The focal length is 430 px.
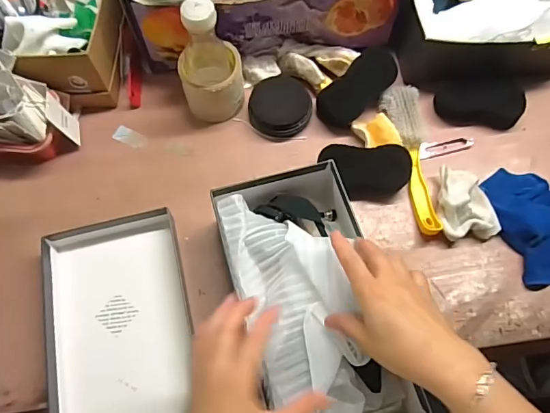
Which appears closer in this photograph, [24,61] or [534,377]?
[24,61]

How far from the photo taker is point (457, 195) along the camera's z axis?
0.564m

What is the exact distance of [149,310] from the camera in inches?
21.52

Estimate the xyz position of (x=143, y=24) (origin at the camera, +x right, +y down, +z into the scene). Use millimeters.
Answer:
(-179, -248, 588)

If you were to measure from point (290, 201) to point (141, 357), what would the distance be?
265 millimetres

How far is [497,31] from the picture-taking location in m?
0.572

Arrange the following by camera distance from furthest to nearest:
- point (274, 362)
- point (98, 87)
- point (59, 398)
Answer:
point (98, 87), point (59, 398), point (274, 362)

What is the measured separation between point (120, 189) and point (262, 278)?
0.863 ft

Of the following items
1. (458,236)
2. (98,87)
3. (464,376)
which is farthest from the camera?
(98,87)

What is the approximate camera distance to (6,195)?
605mm

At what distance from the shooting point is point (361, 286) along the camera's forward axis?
389mm

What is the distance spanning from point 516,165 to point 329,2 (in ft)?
1.164

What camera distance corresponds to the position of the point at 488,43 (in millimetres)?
582

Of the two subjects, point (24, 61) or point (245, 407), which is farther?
point (24, 61)

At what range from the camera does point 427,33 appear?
595 mm

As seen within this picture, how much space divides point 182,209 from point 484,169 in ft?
1.431

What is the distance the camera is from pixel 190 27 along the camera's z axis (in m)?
0.515

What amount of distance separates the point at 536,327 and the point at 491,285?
68mm

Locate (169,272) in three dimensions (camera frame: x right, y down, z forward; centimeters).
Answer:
(-13.9, 8.6, 56.5)

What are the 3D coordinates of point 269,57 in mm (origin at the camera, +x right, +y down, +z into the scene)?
(-8, -231, 667)

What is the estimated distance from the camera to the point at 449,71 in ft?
2.083

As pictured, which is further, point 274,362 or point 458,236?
point 458,236

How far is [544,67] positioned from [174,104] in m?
0.549
